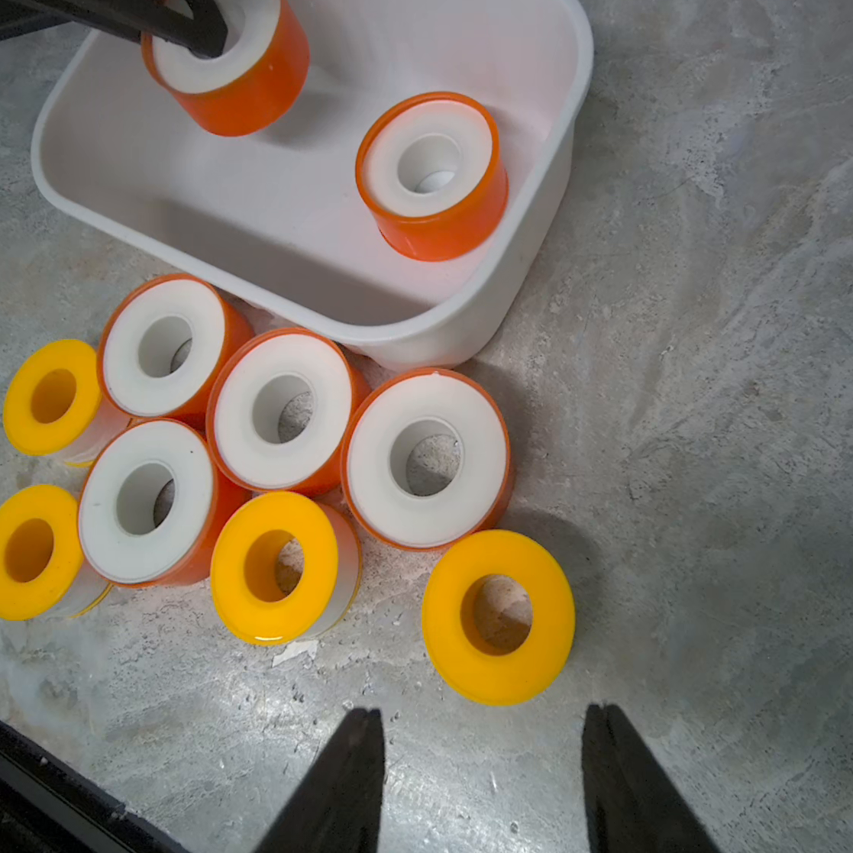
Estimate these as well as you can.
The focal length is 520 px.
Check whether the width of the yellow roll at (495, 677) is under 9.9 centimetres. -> yep
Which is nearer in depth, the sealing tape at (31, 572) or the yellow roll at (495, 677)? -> the yellow roll
